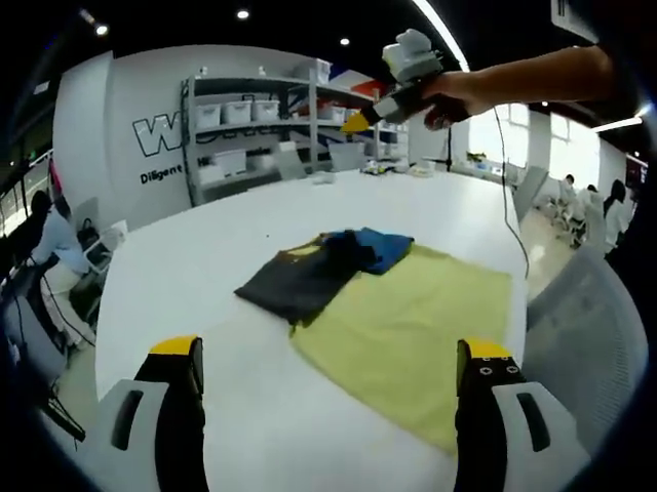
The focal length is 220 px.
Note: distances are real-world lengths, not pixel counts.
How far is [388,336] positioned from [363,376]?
0.223 feet

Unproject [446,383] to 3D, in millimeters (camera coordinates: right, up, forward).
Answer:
(126, -155, 184)

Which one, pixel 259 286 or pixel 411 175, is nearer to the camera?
pixel 259 286

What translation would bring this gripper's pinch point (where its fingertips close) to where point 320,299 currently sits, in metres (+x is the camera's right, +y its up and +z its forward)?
(-0.016, -0.030, 0.194)

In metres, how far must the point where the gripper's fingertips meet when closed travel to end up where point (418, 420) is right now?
0.153

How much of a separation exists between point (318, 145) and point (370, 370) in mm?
3606

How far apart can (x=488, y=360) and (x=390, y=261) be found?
1.127 feet

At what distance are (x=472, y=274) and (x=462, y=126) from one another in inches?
230.13

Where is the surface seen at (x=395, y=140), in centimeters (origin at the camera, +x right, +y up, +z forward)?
(143.1, 239.0, 443.4)

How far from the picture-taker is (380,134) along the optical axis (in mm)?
4273

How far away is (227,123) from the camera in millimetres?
1764

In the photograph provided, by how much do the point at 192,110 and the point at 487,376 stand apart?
225.4cm

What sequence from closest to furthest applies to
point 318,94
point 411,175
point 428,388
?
point 428,388, point 411,175, point 318,94

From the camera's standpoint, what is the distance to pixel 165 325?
0.837 feet

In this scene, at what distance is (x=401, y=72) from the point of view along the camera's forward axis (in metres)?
0.212

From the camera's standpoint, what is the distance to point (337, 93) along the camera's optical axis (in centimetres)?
274.1

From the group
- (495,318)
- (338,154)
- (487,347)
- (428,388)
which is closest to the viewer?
(487,347)

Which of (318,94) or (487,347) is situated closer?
(487,347)

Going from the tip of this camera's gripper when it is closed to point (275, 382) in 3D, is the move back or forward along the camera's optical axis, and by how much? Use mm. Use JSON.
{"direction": "forward", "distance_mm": 76}

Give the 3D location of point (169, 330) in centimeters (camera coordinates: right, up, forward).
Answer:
(-25.1, -13.1, 24.7)

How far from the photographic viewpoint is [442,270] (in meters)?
0.386

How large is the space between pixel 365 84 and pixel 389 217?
477.0 centimetres

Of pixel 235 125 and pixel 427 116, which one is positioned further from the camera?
pixel 235 125

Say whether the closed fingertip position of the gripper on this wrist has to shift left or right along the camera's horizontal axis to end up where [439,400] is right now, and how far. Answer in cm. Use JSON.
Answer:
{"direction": "right", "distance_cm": 11.6}

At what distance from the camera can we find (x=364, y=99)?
10.553 feet

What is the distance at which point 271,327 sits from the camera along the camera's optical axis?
0.277m

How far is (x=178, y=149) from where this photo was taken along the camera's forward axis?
184.4 cm
